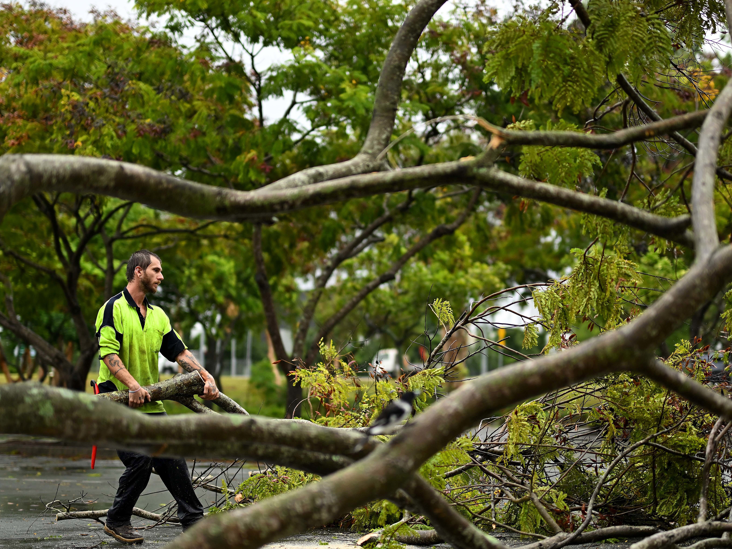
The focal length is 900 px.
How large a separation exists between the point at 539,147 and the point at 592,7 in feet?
2.74

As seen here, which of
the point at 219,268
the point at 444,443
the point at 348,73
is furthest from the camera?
the point at 219,268

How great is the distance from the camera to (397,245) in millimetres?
22215

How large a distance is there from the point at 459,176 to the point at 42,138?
1246 centimetres

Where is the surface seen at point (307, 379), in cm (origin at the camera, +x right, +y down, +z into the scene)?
(-42, 76, 650)

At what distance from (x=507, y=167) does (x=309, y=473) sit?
11.2 meters

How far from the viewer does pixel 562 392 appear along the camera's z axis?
21.4 feet

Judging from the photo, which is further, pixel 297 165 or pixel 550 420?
pixel 297 165

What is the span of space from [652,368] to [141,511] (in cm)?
522

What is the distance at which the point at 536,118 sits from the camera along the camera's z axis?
1274 cm

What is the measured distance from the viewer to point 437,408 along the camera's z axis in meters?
2.85

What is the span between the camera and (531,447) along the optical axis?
21.2ft

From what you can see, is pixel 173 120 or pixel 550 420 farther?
pixel 173 120

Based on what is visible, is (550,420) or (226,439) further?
(550,420)

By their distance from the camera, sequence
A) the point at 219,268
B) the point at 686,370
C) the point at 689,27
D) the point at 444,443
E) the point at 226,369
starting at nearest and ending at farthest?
the point at 444,443 < the point at 689,27 < the point at 686,370 < the point at 219,268 < the point at 226,369

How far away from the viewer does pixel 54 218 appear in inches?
634

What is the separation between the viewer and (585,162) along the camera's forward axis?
5.07 m

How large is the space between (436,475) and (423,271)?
71.6 feet

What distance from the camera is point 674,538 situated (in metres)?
4.47

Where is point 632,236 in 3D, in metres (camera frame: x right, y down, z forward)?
(4.66, -0.66, 15.65)

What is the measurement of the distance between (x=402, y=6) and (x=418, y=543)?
1059 cm

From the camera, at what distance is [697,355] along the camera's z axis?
6.76m

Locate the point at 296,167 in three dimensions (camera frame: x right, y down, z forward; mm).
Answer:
(-1198, -1843, 15459)
